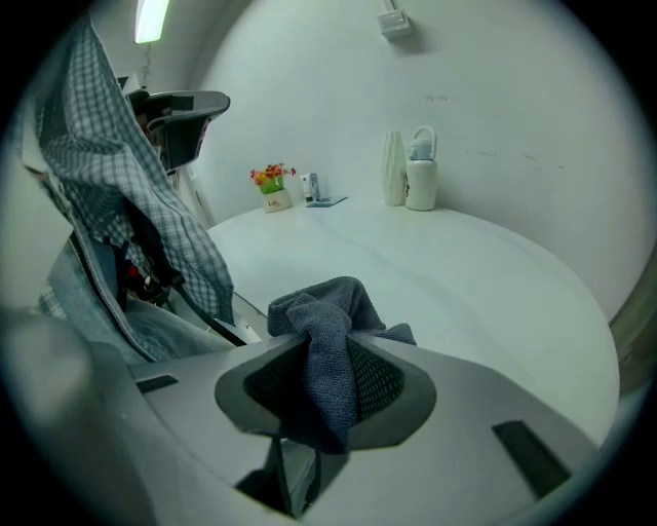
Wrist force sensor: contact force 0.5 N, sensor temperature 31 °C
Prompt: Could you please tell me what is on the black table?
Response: The table is actually white, and it has items such as a small pot of flowers on it.

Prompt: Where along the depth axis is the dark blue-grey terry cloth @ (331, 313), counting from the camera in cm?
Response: 10.4

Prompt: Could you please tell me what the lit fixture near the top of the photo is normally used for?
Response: Lighting the room.

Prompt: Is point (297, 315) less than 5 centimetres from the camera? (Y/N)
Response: N.

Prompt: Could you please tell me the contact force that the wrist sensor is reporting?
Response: 0.5 N.

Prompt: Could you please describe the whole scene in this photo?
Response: The view shows a white table with a rounded edge against a pale wall, with a small pot of flowers and some white containers towards the back. Checked fabric and other clothing hang on the left. In the foreground, the gripper has a dark cloth at its centre.

